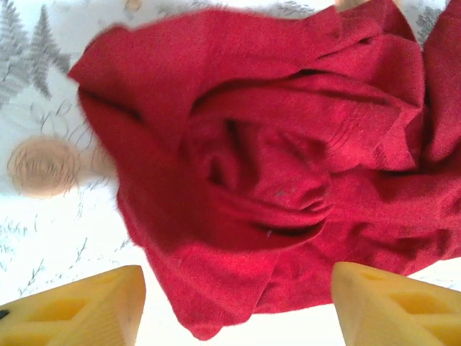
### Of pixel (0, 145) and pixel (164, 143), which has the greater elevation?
Pixel (164, 143)

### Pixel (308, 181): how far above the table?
About 57 mm

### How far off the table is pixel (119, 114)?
About 51 mm

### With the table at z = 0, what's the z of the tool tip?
About 112 mm

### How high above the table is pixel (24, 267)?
About 0 mm

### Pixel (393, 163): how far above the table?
About 51 mm

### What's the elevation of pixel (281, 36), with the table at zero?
About 56 mm

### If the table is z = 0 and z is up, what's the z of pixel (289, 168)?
About 59 mm

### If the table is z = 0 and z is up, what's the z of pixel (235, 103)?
About 56 mm

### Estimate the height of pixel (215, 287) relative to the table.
About 56 mm

